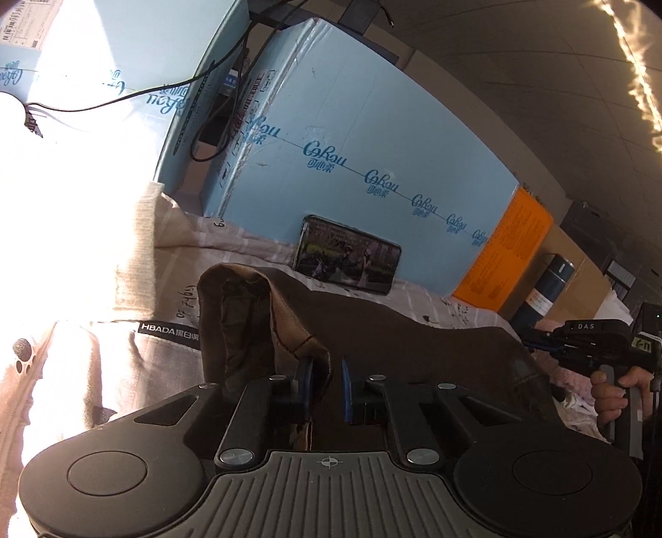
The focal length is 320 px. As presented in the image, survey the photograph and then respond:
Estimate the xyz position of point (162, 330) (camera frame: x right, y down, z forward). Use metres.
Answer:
(-0.112, 0.040, 0.187)

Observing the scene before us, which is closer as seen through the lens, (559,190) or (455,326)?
(455,326)

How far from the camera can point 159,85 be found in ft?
0.824

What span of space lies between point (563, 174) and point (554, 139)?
135.1 cm

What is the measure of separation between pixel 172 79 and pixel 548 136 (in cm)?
494.4

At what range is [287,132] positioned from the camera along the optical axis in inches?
12.30

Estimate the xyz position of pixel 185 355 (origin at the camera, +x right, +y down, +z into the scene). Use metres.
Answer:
(-0.094, 0.055, 0.185)

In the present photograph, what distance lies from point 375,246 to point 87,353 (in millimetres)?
366

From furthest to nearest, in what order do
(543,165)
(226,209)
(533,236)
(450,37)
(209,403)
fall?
1. (543,165)
2. (450,37)
3. (533,236)
4. (226,209)
5. (209,403)

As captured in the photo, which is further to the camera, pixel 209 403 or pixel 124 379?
pixel 124 379

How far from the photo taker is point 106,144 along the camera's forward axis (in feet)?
0.860

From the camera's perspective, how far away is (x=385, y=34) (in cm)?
332.2

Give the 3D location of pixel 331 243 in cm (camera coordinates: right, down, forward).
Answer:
(0.0, -3.1, 39.4)

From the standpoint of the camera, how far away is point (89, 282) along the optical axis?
0.524 feet

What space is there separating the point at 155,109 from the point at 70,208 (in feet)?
0.487

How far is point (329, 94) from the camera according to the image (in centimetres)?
30.8

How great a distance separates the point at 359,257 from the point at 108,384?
0.338m

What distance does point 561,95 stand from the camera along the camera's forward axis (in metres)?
2.317

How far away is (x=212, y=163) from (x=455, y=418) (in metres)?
0.466

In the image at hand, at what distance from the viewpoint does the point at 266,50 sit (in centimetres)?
34.4

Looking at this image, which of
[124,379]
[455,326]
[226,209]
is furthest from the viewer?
[455,326]

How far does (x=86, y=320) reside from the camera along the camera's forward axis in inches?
6.06

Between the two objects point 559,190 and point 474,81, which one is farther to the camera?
point 559,190
